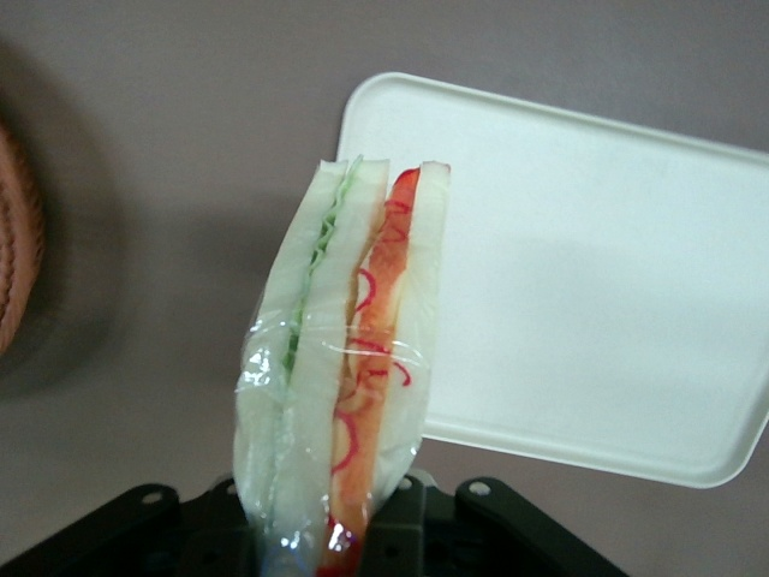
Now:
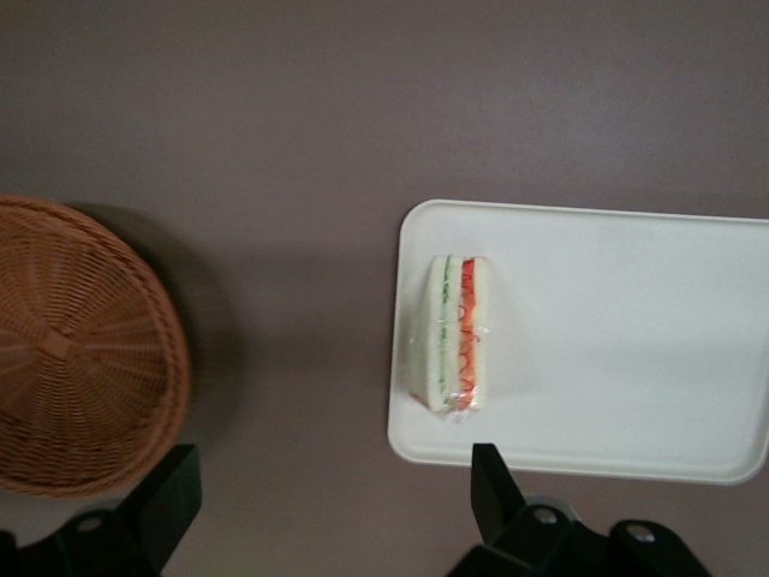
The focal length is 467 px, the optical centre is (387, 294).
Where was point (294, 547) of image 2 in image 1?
hidden
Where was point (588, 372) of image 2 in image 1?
[560, 331]
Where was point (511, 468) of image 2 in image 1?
[446, 441]
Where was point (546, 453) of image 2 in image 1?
[494, 427]
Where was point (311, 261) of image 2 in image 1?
[225, 138]
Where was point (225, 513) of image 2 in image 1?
[86, 458]
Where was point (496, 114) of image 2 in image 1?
out of view
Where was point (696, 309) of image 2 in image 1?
[703, 268]
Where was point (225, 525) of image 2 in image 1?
[85, 473]
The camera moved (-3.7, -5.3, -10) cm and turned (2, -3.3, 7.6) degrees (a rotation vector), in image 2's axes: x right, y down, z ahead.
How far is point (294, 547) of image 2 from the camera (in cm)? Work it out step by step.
Match in image 1: hidden, so can't triangulate
Estimated depth: about 51.7 cm
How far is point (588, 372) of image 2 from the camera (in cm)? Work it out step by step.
Match in image 1: (560, 331)
Lens distortion: small
Without the rotation = (560, 331) rotated by (-2, 3.3, -7.6) degrees = (596, 323)
Parallax in y = 323 - 372 = -49 px
Pixels from centre = 323 - 294 = 29 px
Depth = (focal length * move down - pixels from centre * move ahead) / parallax = (467 * (-5.3) - 29 * (-10)) / (-49) = (-2475.1 - (-290)) / (-49) = -2185.1 / (-49) = 44.6 cm
